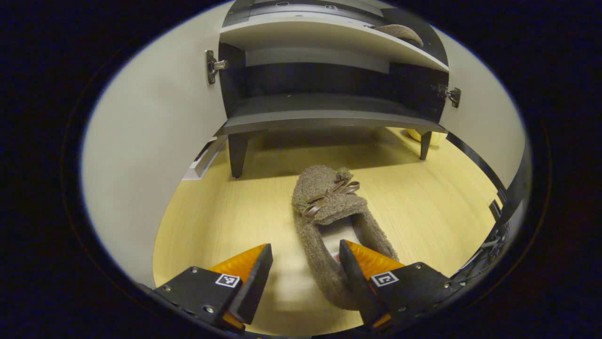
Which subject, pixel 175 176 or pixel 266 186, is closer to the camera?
pixel 175 176

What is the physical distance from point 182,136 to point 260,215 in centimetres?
17.3

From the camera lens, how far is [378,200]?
23.1 centimetres

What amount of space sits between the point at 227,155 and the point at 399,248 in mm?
434

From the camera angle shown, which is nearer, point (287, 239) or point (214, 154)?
point (287, 239)

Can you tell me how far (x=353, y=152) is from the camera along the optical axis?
342 mm

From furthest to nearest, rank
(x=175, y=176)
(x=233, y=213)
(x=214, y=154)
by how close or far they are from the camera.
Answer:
(x=214, y=154) > (x=233, y=213) > (x=175, y=176)

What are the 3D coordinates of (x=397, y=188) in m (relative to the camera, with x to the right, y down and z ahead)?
(0.188, 0.036, 0.249)

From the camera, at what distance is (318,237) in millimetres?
149

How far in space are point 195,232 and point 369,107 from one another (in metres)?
0.431

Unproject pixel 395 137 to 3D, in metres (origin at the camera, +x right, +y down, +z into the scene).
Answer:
(0.310, -0.129, 0.416)

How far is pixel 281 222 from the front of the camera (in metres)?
0.214

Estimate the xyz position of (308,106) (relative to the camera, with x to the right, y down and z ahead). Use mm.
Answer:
(14, -136, 252)

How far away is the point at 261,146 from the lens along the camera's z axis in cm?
38.3

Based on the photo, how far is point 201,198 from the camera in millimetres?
254

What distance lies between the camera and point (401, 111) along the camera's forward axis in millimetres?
282

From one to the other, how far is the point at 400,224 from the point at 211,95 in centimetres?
36.0

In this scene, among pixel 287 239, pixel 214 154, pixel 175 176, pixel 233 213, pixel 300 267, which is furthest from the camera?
pixel 214 154

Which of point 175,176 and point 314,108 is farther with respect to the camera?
point 314,108

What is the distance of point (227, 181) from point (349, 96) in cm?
39.4

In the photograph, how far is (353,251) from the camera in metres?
0.112

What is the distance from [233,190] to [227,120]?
0.148 m

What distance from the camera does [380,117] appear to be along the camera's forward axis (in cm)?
21.4
